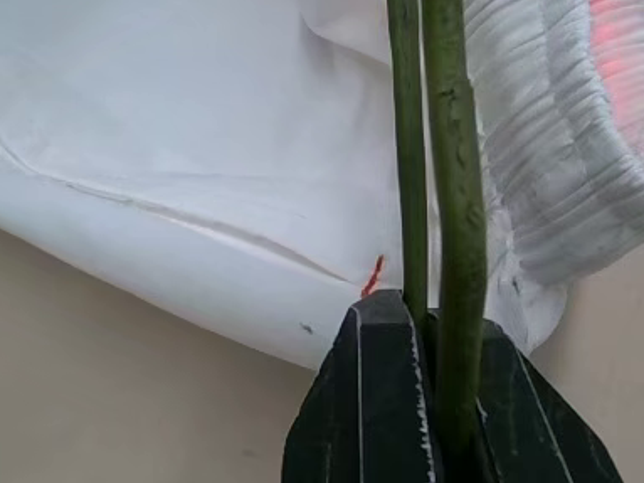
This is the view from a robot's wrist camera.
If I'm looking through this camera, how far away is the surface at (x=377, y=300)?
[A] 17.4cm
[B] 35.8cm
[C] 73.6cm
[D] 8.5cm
D
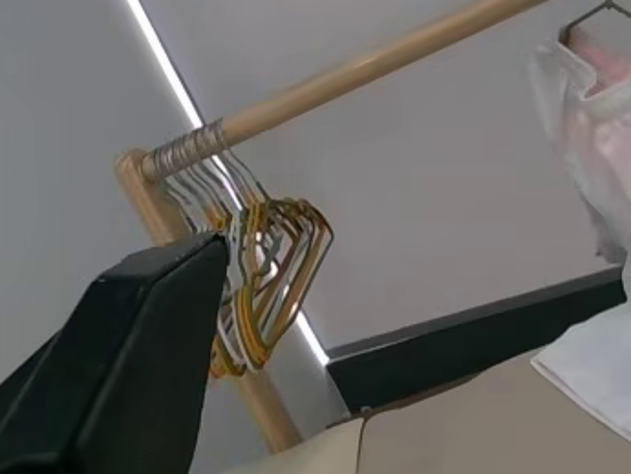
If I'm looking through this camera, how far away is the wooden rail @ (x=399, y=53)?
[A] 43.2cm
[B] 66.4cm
B
